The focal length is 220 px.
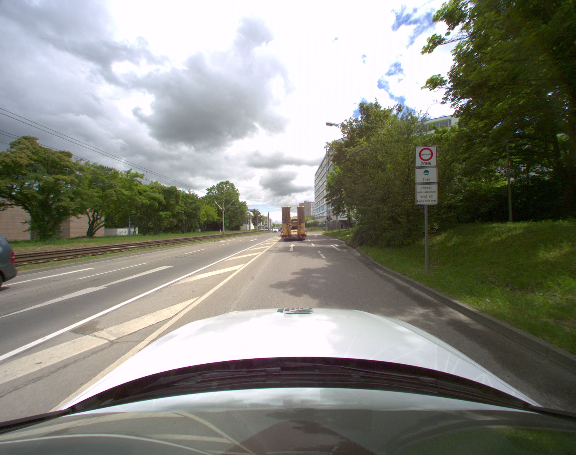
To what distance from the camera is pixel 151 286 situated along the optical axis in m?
5.60

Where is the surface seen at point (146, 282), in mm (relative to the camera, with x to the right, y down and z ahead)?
(-4139, 1570, 6117)

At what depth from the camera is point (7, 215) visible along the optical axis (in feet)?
92.8

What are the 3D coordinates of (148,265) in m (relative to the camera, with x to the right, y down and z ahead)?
(-5.87, 1.60, 8.82)

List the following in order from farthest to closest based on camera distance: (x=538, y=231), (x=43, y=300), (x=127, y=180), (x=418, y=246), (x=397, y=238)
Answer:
(x=127, y=180) → (x=397, y=238) → (x=418, y=246) → (x=538, y=231) → (x=43, y=300)

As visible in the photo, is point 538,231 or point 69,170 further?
point 69,170

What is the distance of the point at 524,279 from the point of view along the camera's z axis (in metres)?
4.61

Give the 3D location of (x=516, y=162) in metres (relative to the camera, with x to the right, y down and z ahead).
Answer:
(18.16, -5.08, 17.43)

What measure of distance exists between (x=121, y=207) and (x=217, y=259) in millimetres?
25324

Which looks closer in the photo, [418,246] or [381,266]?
[381,266]

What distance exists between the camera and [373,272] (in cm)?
703

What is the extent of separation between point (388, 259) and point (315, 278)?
11.5 ft

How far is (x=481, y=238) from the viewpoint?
7.80 m

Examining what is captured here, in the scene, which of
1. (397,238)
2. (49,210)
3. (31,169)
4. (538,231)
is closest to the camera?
(538,231)

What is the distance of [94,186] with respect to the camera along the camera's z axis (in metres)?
22.7

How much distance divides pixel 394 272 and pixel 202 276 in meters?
5.90

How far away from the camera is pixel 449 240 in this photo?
350 inches

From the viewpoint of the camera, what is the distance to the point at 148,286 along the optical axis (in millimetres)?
5591

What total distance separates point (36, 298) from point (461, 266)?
10908 mm

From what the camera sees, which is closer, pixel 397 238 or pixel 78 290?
pixel 78 290

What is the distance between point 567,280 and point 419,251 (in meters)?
5.01

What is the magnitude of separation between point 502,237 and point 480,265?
226cm

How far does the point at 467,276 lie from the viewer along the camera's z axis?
5.38 m
